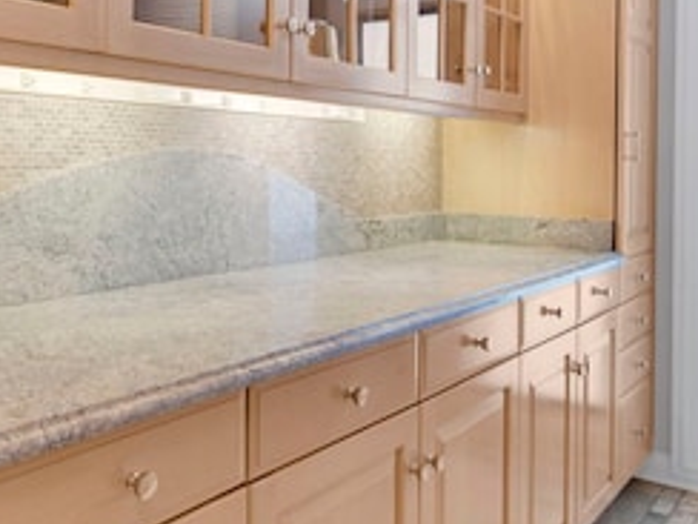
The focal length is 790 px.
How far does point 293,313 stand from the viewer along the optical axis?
1.51m

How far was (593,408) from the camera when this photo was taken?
260 centimetres

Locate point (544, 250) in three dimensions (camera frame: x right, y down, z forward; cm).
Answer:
(61, -6, 277)

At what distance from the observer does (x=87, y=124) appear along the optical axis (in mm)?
1571

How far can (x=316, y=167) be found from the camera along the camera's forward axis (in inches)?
91.7

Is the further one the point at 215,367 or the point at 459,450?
the point at 459,450

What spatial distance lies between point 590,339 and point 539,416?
46cm

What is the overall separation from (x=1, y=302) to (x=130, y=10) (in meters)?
0.60

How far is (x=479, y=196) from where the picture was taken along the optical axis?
118 inches

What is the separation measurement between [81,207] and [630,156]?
6.43ft

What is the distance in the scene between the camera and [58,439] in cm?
85

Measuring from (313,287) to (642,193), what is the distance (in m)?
1.69

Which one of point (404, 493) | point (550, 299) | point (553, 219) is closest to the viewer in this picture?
point (404, 493)

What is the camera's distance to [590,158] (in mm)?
2792

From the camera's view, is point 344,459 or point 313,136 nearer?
point 344,459

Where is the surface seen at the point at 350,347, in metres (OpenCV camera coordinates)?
(-0.01, 0.13, 1.35)

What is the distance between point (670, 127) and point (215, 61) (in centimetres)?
227

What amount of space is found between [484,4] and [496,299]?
107 centimetres

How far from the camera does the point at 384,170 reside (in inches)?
105

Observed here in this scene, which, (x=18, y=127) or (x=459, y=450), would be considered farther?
(x=459, y=450)

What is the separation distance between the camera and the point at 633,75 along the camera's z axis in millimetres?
2854

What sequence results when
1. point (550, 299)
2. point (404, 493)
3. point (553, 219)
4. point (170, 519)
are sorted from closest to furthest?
point (170, 519) → point (404, 493) → point (550, 299) → point (553, 219)

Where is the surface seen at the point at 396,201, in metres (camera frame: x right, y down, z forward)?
(0.14, -0.21, 2.75)
